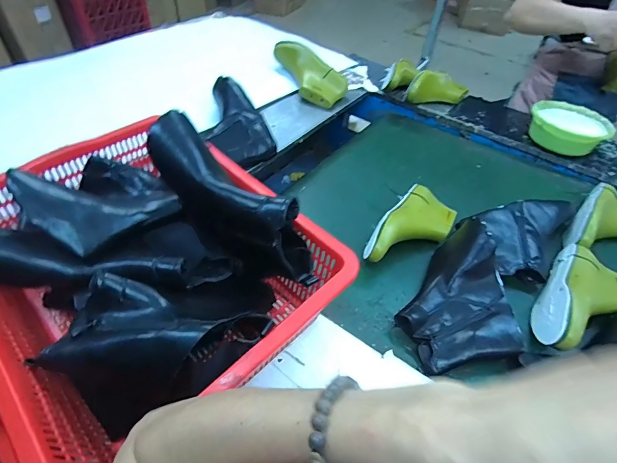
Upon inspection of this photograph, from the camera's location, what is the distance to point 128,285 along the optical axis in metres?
0.440

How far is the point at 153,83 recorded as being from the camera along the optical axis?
146.1 cm

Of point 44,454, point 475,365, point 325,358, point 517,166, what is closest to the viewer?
point 44,454

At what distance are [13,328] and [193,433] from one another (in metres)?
0.347

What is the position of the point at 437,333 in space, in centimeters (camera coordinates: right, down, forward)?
(19.7, 15.6, 55.7)

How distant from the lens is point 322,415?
176mm

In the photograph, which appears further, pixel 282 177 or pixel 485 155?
pixel 282 177

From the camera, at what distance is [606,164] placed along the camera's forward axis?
933mm

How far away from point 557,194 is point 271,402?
939 mm

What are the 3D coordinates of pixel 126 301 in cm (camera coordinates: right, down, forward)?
(-21.6, 8.3, 43.3)

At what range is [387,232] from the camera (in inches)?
25.77

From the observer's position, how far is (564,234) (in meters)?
0.744

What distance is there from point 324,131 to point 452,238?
76.0cm

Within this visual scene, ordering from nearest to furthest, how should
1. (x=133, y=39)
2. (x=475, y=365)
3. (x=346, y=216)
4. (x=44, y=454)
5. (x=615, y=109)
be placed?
(x=44, y=454)
(x=475, y=365)
(x=346, y=216)
(x=615, y=109)
(x=133, y=39)

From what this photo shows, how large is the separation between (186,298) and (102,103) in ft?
4.023

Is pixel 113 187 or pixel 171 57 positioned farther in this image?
pixel 171 57

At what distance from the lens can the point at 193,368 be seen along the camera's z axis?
371mm

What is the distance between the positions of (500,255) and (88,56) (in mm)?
1441

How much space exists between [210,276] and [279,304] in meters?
0.124

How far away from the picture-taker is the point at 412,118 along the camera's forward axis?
3.612 feet

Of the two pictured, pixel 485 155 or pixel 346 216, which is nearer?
pixel 346 216

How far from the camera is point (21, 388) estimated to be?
34.7 cm

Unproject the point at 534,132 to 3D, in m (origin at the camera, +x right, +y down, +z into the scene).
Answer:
(0.604, -0.266, 0.977)
